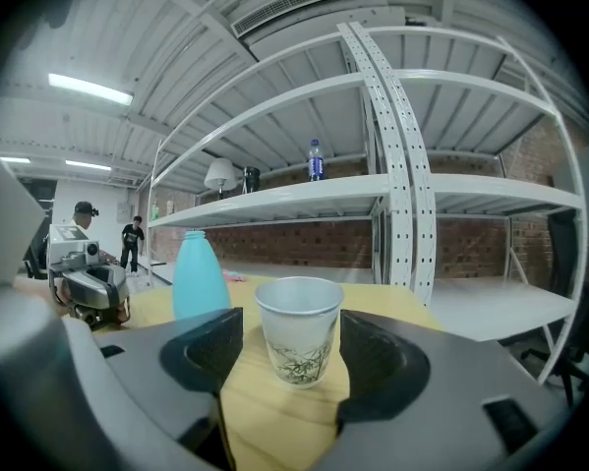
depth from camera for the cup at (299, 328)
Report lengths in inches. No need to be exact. I'd say 4 inches.
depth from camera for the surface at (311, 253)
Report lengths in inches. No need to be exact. I'd say 43 inches.
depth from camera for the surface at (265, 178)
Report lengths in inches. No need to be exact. I'd say 50 inches.
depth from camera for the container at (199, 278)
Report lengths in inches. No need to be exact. I'd say 6 inches.
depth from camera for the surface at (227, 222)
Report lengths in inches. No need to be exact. I'd say 49 inches.
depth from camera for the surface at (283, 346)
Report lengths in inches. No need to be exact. I'd say 4 inches.
